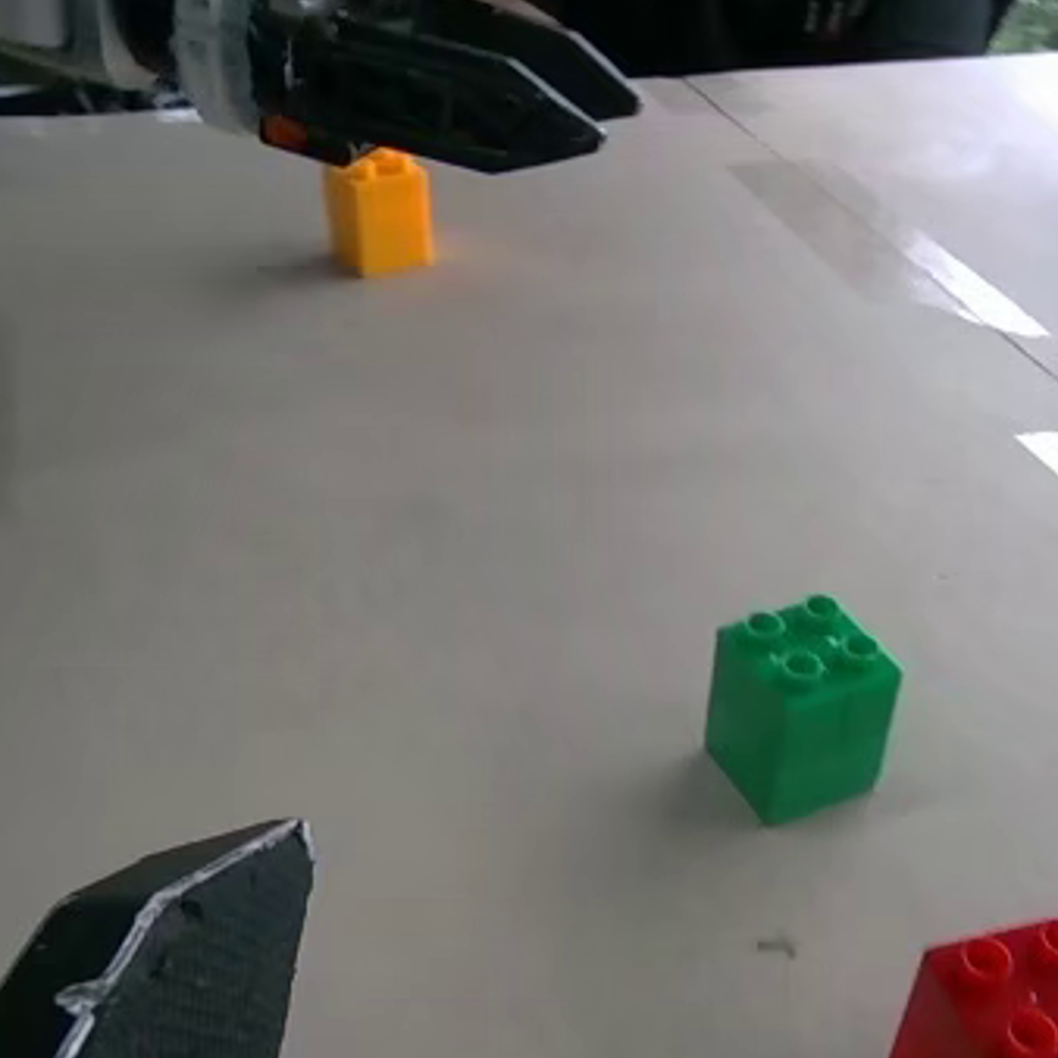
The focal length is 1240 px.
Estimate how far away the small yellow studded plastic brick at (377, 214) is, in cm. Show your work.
Physical span ≈ 3.9 cm
Edges: (328, 217), (431, 211)
Apparent span = √((431 − 328)² + (217 − 211)²) = 103 px
Depth = focal length × physical span / apparent span = 1240 × 3.9 / 103 = 47.0 cm
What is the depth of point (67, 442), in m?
0.386
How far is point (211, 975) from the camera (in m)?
0.080
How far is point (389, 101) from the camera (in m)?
0.323
